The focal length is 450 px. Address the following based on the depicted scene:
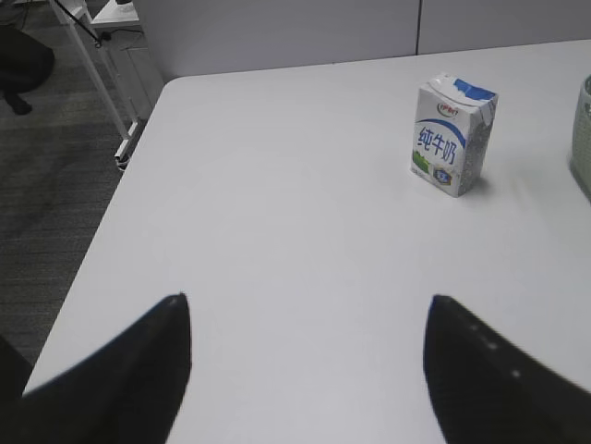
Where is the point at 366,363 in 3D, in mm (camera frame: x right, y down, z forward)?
(60, 133, 389)

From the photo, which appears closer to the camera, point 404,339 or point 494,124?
point 404,339

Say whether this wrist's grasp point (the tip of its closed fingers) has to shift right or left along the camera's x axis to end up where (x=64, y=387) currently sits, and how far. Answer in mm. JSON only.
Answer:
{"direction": "left", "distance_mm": 41}

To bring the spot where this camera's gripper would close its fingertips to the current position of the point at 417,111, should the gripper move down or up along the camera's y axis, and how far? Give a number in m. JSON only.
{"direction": "up", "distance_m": 0.134}

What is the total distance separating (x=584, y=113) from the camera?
46.7cm

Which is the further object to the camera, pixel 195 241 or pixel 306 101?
pixel 306 101

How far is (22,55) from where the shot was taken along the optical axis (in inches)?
61.19

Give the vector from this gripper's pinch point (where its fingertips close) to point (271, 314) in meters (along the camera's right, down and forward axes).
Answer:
(-0.025, 0.070, 0.310)

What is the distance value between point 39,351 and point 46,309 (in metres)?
0.14

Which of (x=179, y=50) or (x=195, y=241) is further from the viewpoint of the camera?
(x=179, y=50)

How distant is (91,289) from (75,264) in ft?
3.82

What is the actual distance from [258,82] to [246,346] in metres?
0.46

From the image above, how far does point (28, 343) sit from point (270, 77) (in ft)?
3.67

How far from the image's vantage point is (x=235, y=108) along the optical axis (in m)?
0.68

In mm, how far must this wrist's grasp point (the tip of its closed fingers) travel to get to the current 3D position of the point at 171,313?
35

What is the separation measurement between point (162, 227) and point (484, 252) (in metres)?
0.35

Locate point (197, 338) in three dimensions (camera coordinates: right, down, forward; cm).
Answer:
(-9.1, 12.1, 42.0)

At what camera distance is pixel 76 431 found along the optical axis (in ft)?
0.21

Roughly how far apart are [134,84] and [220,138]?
132.2cm

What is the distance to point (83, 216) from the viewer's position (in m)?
1.66

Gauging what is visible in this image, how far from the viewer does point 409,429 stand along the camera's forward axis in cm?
35.0

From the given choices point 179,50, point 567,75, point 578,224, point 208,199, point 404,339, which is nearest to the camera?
point 404,339

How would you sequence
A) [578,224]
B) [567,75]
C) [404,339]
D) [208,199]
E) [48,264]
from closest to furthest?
1. [404,339]
2. [578,224]
3. [208,199]
4. [567,75]
5. [48,264]

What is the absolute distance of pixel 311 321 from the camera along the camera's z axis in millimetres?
421

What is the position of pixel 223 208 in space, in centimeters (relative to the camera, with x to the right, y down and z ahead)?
(-8.5, 0.2, 53.6)

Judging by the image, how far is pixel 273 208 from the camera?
0.53 meters

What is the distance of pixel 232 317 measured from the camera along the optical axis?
0.43 meters
